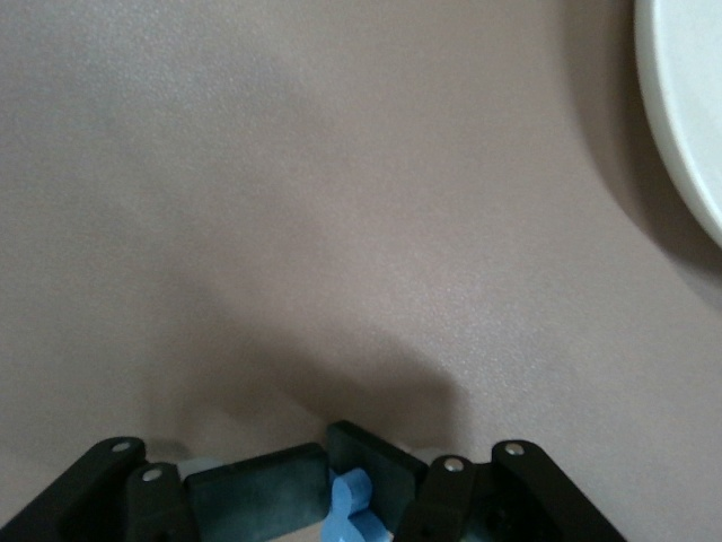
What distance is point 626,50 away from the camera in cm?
13.9

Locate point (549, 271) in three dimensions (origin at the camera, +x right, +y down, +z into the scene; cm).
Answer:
(6.1, -0.1, 14.4)

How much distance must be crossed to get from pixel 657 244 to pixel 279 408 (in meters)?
0.137

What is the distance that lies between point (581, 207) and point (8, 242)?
0.174 meters

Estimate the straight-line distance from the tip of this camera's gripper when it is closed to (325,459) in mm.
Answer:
46

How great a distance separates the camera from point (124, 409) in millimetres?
131

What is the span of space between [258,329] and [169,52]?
0.083 metres

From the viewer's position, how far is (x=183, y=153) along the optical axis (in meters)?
0.126

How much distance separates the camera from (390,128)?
132mm

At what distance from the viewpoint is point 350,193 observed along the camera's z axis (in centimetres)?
13.3

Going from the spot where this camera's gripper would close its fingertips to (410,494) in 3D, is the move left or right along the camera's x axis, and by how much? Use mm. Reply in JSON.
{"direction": "right", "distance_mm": 22}

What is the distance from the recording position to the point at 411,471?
111 millimetres

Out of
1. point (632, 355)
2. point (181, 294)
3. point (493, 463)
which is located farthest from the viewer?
point (632, 355)

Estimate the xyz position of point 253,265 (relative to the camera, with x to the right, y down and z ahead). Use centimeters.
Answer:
(-3.4, -0.3, 13.2)

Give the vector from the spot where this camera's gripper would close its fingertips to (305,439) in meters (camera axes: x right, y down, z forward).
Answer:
(-0.009, -0.010, -0.025)

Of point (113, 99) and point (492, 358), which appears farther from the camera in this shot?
point (492, 358)

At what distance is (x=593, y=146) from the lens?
0.463 feet

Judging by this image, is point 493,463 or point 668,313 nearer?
point 493,463

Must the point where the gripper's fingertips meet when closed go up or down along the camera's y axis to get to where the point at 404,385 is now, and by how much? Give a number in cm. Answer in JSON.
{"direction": "up", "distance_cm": 2.7}

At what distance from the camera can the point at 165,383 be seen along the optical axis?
0.132 meters

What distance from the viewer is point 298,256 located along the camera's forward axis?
133mm

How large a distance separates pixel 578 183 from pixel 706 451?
0.362 feet

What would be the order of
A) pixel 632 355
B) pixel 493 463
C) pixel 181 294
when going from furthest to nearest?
pixel 632 355 → pixel 181 294 → pixel 493 463

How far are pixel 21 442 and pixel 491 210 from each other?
0.159 m

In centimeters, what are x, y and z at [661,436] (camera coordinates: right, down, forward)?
(10.7, 5.8, 15.6)

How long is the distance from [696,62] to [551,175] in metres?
0.058

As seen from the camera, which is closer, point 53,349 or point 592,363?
point 53,349
